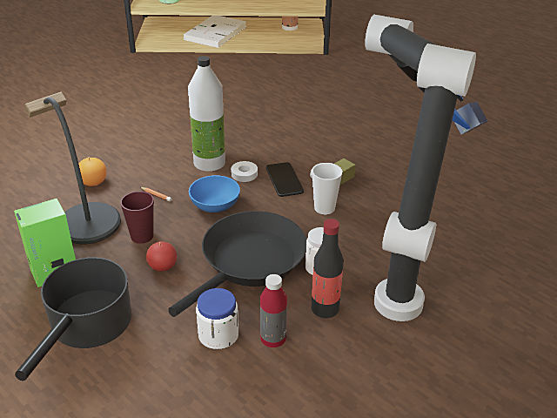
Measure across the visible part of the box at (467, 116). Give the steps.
Real size ≈ 6.0 cm
Endpoints: (463, 107), (474, 128)
Apparent size = √((474 - 463)² + (128 - 107)²) = 24 px
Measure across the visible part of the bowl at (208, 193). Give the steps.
Real size ≈ 12.6 cm
Endpoints: (189, 193), (238, 193)
Apparent size = 238 - 189 = 49 px
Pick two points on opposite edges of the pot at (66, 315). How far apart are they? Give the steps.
Real size ≈ 16.6 cm
Endpoints: (48, 275), (81, 348)
Apparent size = √((81 - 48)² + (348 - 275)²) = 80 px
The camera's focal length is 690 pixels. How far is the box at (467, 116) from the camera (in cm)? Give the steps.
Depth = focal length · real size / apparent size = 690 · 6.0 / 24 = 172.5 cm
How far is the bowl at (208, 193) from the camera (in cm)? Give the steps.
Depth = focal length · real size / apparent size = 690 · 12.6 / 49 = 177.4 cm
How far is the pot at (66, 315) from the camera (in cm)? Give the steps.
Depth = focal length · real size / apparent size = 690 · 16.6 / 80 = 143.2 cm
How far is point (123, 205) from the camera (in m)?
1.584
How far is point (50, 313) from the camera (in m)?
1.350
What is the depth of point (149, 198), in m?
1.626
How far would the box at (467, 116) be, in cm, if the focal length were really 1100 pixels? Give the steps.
Depth = focal length · real size / apparent size = 1100 · 6.0 / 24 = 275.0 cm
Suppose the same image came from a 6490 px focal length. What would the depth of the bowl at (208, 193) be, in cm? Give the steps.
Depth = focal length · real size / apparent size = 6490 · 12.6 / 49 = 1668.9 cm
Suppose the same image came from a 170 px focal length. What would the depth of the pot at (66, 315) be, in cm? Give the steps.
Depth = focal length · real size / apparent size = 170 · 16.6 / 80 = 35.3 cm
